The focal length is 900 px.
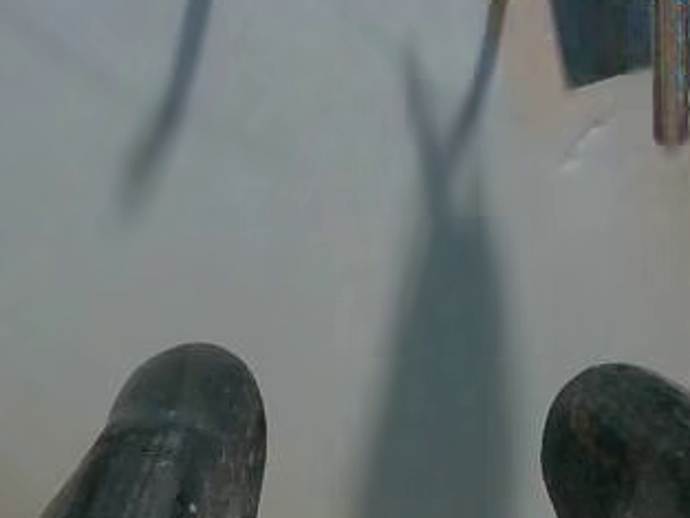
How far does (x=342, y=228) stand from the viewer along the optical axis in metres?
0.166

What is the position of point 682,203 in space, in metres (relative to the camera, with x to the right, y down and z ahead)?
(0.077, -0.012, 0.206)

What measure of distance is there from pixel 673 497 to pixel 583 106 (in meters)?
0.124

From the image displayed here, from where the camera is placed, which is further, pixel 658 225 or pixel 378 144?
pixel 658 225

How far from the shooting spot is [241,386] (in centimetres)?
9.2

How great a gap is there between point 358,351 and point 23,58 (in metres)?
0.079

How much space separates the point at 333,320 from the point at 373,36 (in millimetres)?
52

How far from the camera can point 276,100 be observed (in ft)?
0.509

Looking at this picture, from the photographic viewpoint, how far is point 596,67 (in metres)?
0.183

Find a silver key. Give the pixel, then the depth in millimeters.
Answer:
[669, 1], 178 millimeters

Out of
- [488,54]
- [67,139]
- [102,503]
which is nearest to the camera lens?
[102,503]

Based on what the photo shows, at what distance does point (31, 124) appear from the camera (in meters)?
0.138

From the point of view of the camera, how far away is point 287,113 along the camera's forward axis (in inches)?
6.16

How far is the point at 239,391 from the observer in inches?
3.57

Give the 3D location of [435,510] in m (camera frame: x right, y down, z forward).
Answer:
(0.019, 0.054, 0.191)

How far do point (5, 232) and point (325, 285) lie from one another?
5.7 cm

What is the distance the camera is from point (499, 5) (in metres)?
0.171

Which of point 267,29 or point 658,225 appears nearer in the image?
point 267,29
